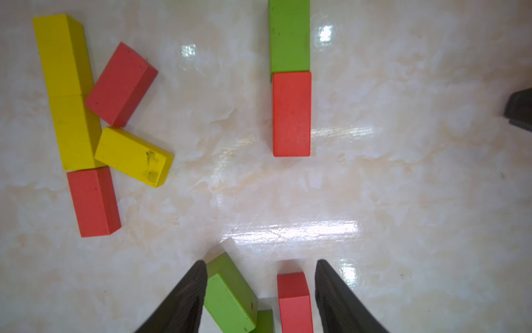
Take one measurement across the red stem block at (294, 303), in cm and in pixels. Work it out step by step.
Actual span: about 2.8 cm
Edges: (279, 305), (310, 302)
Span in pixels = sqrt((310 - 279)^2 + (305 - 302)^2) = 31 px
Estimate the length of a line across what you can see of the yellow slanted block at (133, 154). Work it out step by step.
Actual span: about 3.2 cm
Edges: (125, 173), (141, 139)
Span in pixels = sqrt((141 - 125)^2 + (173 - 139)^2) = 38 px
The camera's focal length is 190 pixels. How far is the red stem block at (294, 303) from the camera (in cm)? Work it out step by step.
Distance = focal length * actual span / span in pixels = 190 * 2.8 / 31 = 17.2 cm
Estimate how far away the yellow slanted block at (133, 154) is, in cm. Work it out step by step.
Distance = focal length * actual span / span in pixels = 190 * 3.2 / 38 = 16.0 cm
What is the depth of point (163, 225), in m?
0.189
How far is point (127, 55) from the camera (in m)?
0.156
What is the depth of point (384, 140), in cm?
17.3
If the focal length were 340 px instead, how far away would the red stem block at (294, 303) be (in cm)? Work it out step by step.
Distance = focal length * actual span / span in pixels = 340 * 2.8 / 31 = 30.7 cm
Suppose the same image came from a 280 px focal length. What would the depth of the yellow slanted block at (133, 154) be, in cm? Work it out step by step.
Distance = focal length * actual span / span in pixels = 280 * 3.2 / 38 = 23.6 cm
